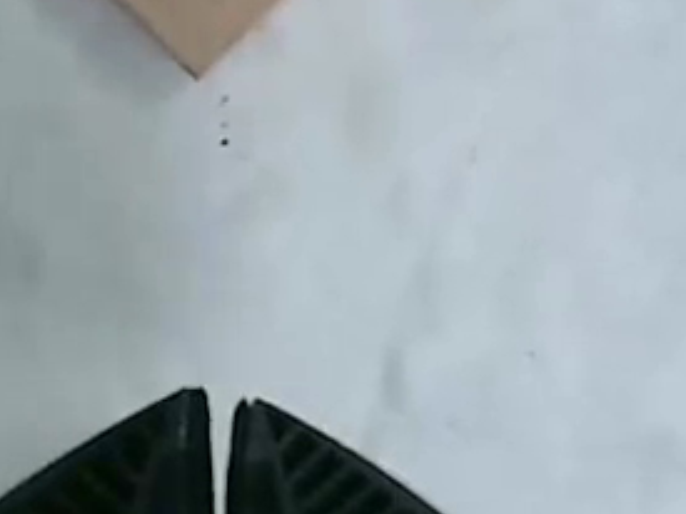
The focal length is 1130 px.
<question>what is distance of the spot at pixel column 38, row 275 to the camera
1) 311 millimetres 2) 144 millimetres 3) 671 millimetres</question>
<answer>2</answer>
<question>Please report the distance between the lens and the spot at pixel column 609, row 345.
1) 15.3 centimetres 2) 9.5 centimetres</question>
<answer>1</answer>
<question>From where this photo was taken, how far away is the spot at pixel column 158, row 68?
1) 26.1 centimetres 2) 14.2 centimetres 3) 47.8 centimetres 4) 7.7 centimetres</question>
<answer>2</answer>
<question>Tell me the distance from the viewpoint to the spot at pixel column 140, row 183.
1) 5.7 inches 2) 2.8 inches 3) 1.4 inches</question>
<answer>1</answer>
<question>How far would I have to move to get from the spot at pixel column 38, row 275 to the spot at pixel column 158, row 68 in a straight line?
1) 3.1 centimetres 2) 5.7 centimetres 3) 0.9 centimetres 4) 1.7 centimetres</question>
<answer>1</answer>
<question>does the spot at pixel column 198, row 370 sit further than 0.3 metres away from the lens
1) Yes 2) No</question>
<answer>2</answer>
